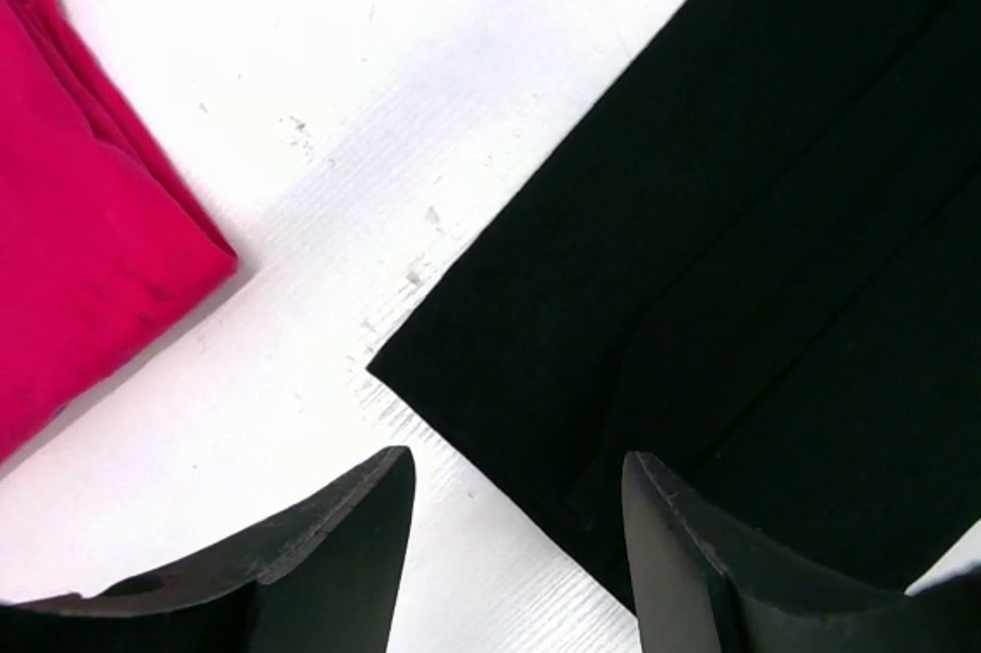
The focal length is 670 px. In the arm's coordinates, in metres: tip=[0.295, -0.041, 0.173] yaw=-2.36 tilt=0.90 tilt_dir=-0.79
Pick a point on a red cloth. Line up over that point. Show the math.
Red cloth: at (112, 249)
Where the gripper would land: (529, 430)
Error right in the image ≈ -0.171 m
Error up in the image ≈ 0.075 m
Image right, in the arm's axes = (cos(yaw), sin(yaw)) = (cos(-2.36), sin(-2.36)) = (-0.710, -0.704)
Image up, in the arm's axes = (-sin(yaw), cos(yaw)) = (0.704, -0.710)
Move = error right · image right + error up · image up = -0.171 · (-0.710, -0.704) + 0.075 · (0.704, -0.710) = (0.174, 0.067) m
New position = tip + move = (0.295, -0.041) + (0.174, 0.067) = (0.469, 0.026) m
Distance to move = √(0.174² + 0.067²) = 0.186 m
Lined up already (within 0.02 m)? 0.186 ≥ 0.02, so no
